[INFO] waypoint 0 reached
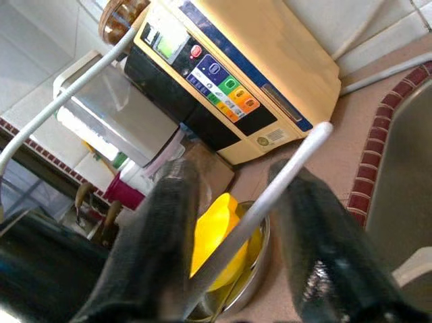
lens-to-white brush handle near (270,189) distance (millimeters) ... 80
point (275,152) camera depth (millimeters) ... 461
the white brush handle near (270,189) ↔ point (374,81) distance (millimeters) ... 370
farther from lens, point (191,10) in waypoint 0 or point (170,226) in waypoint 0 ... point (191,10) in waypoint 0
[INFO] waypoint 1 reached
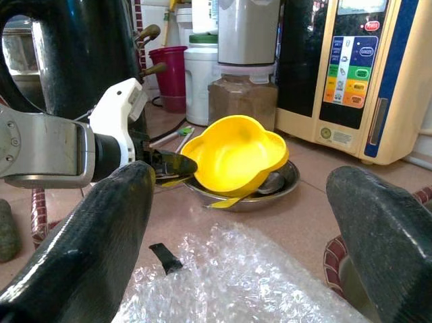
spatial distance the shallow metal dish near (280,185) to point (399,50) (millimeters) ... 233
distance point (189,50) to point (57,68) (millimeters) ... 293
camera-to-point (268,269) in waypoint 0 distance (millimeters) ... 292
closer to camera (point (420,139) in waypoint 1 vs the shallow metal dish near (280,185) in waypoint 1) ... shallow metal dish near (280,185) in waypoint 1
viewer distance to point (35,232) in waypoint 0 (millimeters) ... 408
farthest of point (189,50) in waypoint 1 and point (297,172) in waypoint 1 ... point (189,50) in waypoint 1
